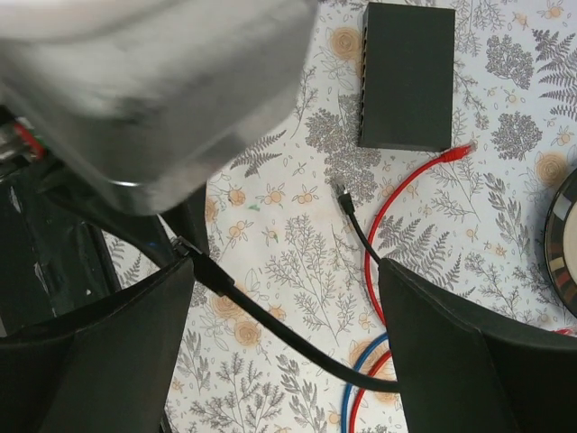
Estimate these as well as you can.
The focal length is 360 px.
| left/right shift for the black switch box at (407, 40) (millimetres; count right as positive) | +132 |
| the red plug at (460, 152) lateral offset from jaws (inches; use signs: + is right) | +7.7 |
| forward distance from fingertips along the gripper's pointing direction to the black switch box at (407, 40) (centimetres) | 32.4 |
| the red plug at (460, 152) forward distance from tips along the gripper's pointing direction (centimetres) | 23.9 |
